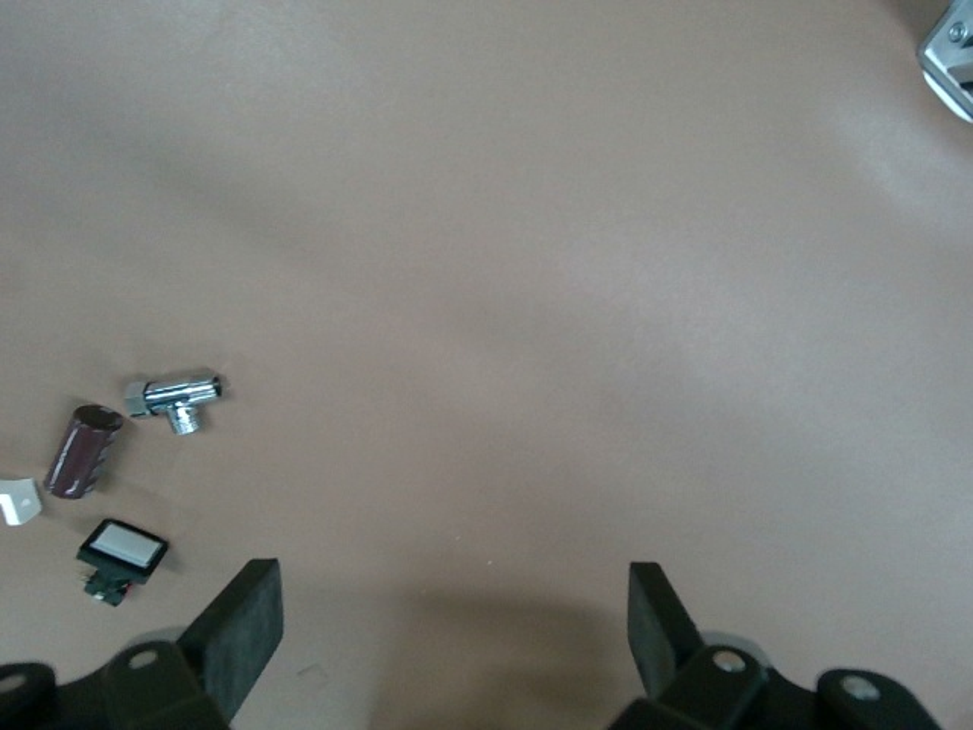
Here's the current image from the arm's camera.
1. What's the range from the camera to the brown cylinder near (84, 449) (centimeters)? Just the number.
39.2
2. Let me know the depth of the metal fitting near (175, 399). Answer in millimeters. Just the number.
394
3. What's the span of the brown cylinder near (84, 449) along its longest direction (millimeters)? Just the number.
67
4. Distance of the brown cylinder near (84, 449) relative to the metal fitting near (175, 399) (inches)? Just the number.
2.8
